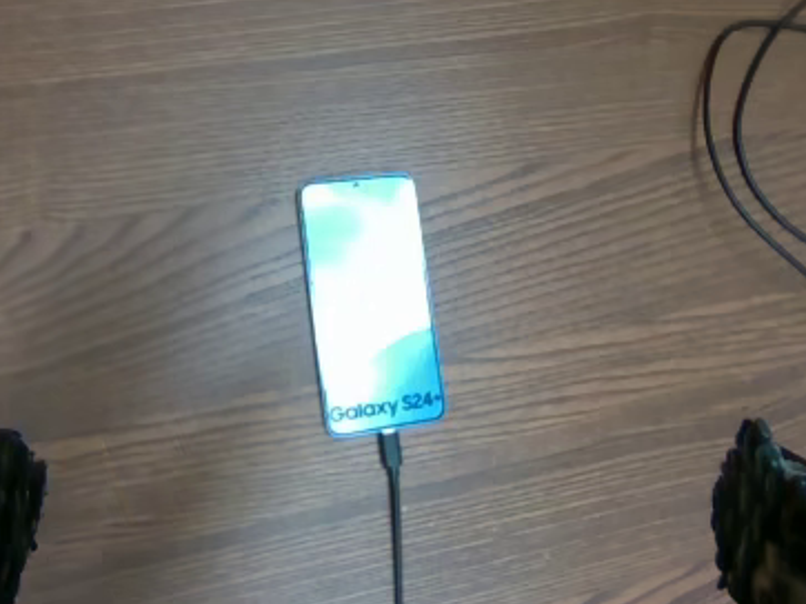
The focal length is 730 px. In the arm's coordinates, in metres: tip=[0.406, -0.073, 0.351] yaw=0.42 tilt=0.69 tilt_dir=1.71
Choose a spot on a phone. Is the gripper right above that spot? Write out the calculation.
Phone: at (365, 247)
Where the gripper would land: (250, 388)
Error right in the image ≈ 0.067 m
Error up in the image ≈ 0.087 m
Image right, in the arm's axes = (cos(yaw), sin(yaw)) = (cos(0.42), sin(0.42)) = (0.913, 0.408)
Image up, in the arm's axes = (-sin(yaw), cos(yaw)) = (-0.408, 0.913)
Move = error right × image right + error up × image up = 0.067 × (0.913, 0.408) + 0.087 × (-0.408, 0.913) = (0.026, 0.107) m
Target = tip + move = (0.406, -0.073) + (0.026, 0.107) = (0.432, 0.034) m
Length of the move = √(0.026² + 0.107²) = 0.110 m
Lined up (within 0.02 m)? 0.110 ≥ 0.02, so no
